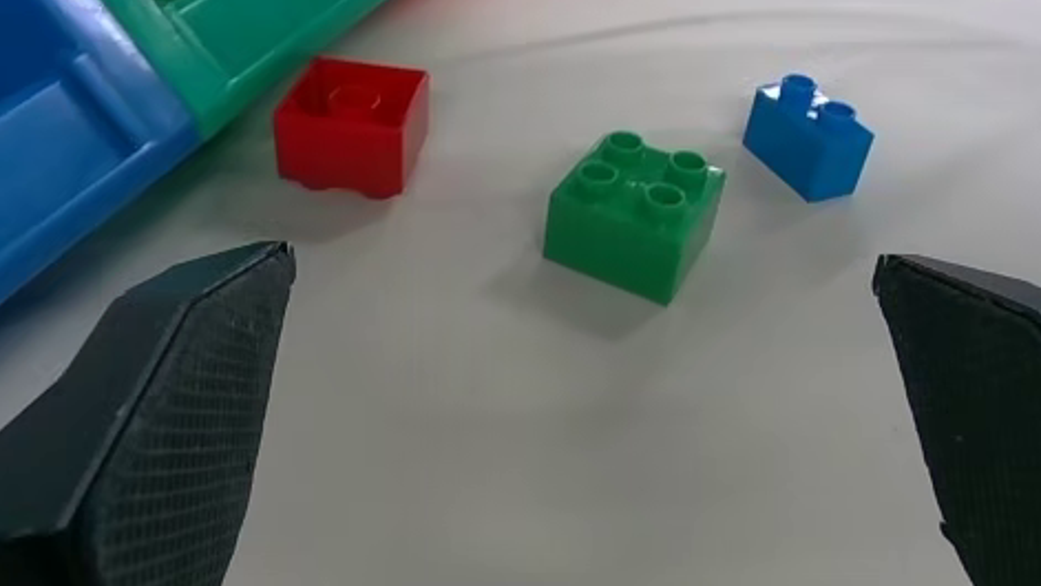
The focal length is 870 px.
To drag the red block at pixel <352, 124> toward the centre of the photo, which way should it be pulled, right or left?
Right
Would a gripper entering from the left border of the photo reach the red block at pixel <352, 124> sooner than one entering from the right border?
Yes
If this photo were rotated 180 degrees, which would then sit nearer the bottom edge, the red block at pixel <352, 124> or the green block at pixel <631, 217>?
The red block
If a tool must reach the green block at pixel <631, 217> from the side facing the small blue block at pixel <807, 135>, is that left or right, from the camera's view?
Right
